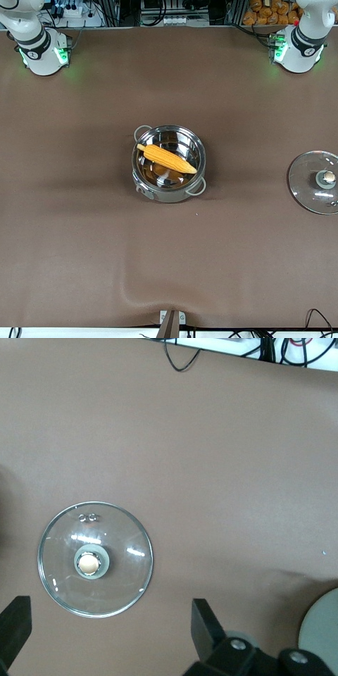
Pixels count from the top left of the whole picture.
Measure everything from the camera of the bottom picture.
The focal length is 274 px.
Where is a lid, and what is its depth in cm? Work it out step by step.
Location: (119, 578)
Edge pixels: (95, 501), (95, 618)
Span in pixels = 618 − 501 = 117 px
Actual span ≈ 24.3 cm
Depth = focal length × actual span / span in pixels = 274 × 24.3 / 117 = 56.9 cm
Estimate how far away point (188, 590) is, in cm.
56.0
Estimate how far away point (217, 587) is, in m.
0.56
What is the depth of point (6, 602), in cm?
57.9
